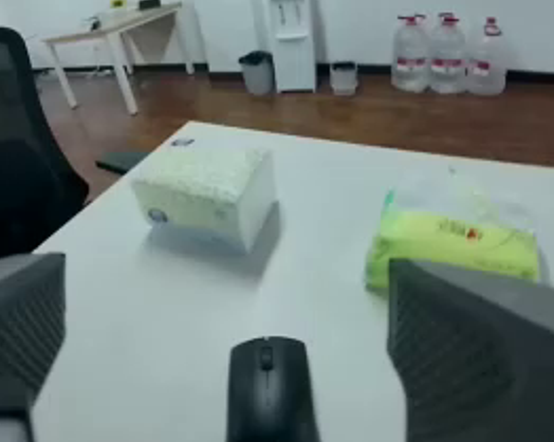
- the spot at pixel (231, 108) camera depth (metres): 2.27
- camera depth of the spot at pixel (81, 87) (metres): 3.19
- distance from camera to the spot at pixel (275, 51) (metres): 2.08
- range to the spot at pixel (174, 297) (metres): 0.31
